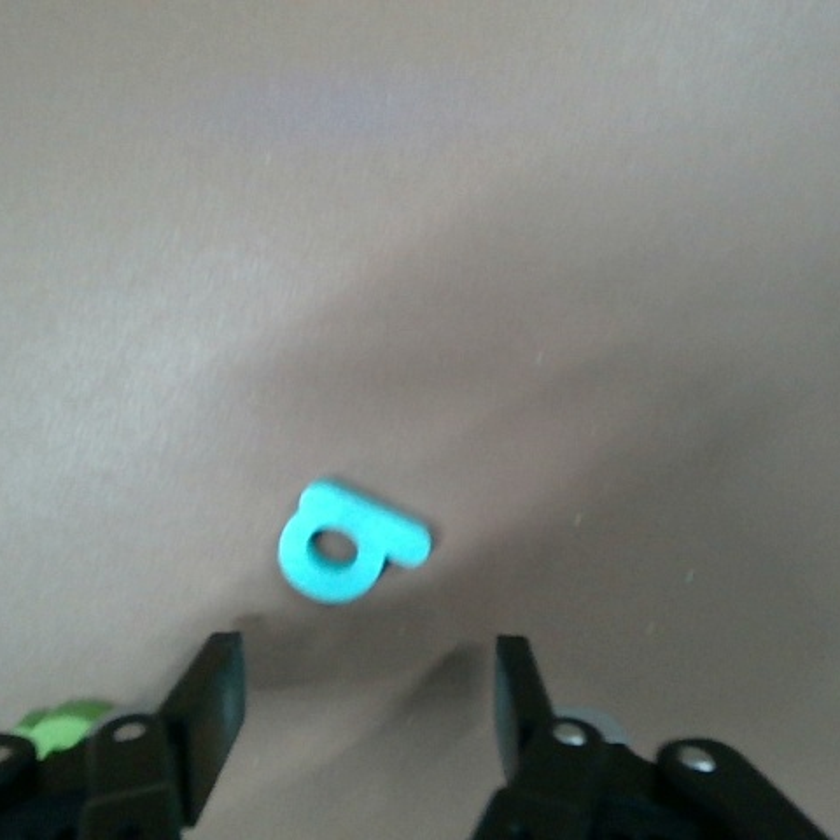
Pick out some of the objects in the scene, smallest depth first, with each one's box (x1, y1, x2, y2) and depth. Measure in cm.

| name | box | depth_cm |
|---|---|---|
| green plastic object | [12, 700, 114, 760] | 15.5 |
| turquoise plastic letter | [278, 481, 432, 606] | 16.0 |

